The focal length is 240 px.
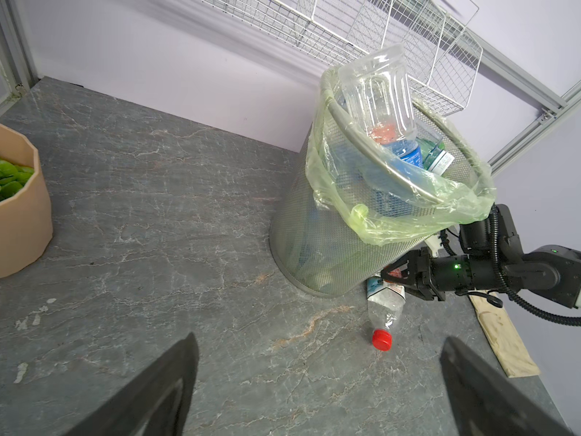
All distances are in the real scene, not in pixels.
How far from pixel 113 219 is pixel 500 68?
0.833 meters

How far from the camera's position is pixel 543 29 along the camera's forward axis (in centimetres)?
48.2

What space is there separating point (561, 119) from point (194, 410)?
103.4cm

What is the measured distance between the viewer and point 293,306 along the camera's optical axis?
16.59 inches

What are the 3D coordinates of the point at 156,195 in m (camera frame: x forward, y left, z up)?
(0.451, 0.230, 0.037)

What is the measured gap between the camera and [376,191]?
24.5cm

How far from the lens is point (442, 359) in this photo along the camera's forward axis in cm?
8.8

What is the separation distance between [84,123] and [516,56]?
926mm

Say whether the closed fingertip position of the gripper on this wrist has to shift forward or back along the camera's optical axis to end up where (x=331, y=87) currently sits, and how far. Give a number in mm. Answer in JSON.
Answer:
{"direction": "forward", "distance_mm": 186}

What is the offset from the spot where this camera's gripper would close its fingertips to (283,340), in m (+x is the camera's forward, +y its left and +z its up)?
(0.289, 0.017, -0.127)

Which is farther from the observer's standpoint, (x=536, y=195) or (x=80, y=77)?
(x=536, y=195)

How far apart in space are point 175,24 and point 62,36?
199 millimetres

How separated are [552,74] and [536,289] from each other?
0.605m

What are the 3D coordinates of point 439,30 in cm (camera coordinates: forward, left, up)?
(47.3, -30.9, 36.1)

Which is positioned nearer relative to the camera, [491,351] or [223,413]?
[223,413]

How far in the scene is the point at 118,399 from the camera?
7.1cm

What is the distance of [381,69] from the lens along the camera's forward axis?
0.265m

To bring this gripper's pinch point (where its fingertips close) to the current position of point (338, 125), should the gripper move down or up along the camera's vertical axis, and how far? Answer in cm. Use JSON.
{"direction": "up", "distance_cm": 13.9}

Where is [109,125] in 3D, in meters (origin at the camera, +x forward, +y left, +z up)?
(0.502, 0.342, 0.166)

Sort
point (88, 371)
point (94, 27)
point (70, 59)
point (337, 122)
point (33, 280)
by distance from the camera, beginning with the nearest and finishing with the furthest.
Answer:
point (337, 122)
point (88, 371)
point (33, 280)
point (94, 27)
point (70, 59)

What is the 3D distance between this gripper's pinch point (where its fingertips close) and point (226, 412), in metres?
0.292

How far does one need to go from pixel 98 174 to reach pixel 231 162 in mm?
231

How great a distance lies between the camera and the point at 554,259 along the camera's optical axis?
11.27 inches

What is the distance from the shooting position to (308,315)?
1.382ft

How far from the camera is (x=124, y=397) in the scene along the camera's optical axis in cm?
7.1

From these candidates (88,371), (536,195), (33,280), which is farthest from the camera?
(536,195)

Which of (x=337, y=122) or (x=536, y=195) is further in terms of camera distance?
(x=536, y=195)
